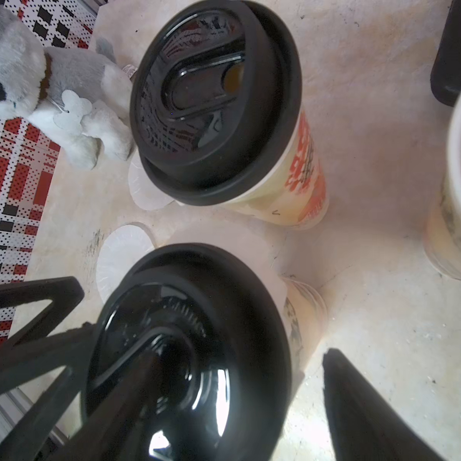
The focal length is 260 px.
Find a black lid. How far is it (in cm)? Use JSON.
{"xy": [215, 103], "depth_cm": 10.5}
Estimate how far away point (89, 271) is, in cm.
39.9
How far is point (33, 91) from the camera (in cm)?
31.7
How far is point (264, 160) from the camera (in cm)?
11.1
